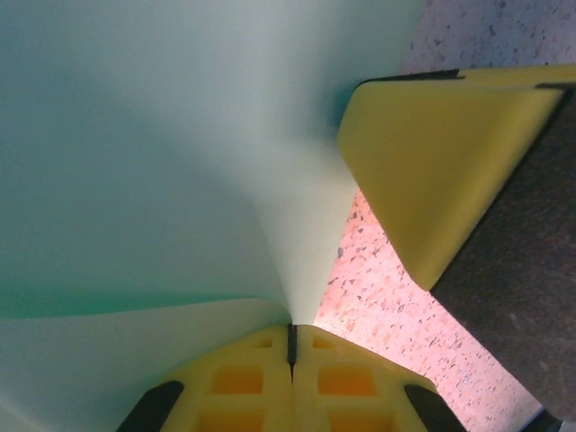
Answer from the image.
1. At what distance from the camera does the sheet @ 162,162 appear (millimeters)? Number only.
65
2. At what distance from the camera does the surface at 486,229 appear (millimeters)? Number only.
53
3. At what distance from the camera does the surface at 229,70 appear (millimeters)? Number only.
66
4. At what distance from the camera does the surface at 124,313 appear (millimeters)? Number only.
71
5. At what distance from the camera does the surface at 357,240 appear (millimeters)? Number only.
102
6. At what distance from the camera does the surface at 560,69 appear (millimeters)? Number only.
69
